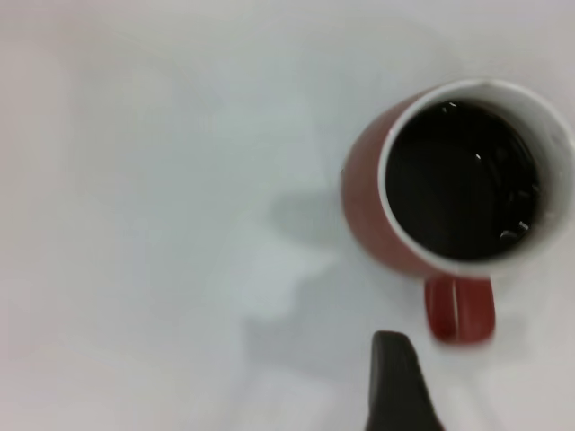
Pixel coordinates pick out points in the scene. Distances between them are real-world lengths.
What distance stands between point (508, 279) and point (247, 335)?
15.0cm

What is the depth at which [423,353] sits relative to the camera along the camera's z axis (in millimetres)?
309

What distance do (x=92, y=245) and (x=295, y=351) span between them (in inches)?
4.96

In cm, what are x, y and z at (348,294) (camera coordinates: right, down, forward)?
(3.7, 4.2, 30.7)

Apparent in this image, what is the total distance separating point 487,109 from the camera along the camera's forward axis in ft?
0.892

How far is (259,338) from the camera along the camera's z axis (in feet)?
1.004

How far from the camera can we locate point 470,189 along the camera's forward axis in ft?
0.981

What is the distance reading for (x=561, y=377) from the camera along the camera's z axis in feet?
1.025

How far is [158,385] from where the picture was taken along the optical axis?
30.5cm

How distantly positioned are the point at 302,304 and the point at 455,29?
174mm

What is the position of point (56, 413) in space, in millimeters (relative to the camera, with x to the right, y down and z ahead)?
(-125, 107, 304)

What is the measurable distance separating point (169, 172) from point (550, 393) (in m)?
0.248

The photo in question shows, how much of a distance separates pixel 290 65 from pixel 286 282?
0.395 feet

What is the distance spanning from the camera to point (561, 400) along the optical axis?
0.313 metres

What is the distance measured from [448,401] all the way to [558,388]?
63mm

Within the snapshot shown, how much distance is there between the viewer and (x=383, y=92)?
30.2 centimetres

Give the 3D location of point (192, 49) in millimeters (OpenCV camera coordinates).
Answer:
(-49, -94, 302)

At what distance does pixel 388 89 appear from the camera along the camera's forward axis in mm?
302
